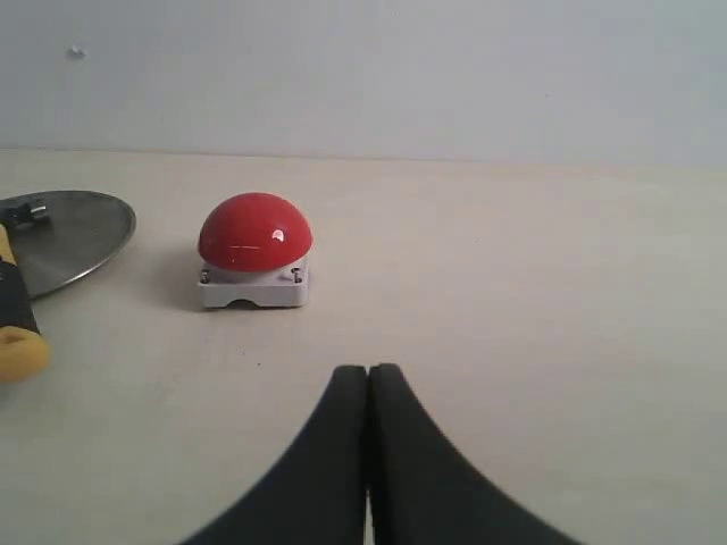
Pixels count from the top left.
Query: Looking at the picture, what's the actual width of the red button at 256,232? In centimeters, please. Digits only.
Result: 8.2
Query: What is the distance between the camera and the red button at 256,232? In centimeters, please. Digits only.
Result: 40.5
